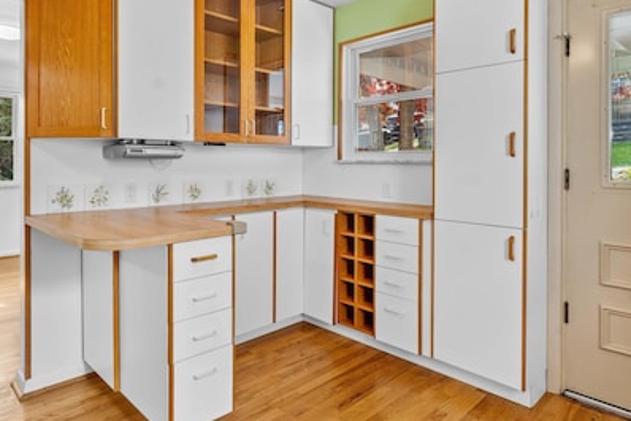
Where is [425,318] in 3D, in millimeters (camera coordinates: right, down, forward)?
(607, 599, 2623)

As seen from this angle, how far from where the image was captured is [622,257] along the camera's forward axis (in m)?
2.24

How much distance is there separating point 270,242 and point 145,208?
0.83 m

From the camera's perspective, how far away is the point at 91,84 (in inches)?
80.8

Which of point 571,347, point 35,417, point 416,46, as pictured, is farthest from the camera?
point 416,46

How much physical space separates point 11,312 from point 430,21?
12.3ft

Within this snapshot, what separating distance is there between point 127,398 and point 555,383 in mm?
2153

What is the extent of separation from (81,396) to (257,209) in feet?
4.52

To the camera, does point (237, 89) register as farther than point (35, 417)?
Yes

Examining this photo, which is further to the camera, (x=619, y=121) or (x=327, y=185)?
(x=327, y=185)

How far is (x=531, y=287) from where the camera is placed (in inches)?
90.5

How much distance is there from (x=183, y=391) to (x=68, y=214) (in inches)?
44.6

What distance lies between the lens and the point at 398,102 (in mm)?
3115

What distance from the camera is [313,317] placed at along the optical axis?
3.18m

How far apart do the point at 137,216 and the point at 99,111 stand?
1.88 ft

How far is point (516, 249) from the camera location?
2248mm

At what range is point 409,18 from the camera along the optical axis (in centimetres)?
289

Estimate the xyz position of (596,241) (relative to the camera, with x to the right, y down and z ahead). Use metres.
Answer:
(1.36, 0.13, 2.31)

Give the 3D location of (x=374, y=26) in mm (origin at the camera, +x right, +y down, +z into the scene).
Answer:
(420, -1342, 3085)

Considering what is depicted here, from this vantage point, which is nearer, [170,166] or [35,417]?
[35,417]

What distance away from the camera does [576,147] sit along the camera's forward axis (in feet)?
7.56

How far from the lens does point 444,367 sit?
264 centimetres

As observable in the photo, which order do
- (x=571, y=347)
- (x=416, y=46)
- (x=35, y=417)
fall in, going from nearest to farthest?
(x=35, y=417) < (x=571, y=347) < (x=416, y=46)
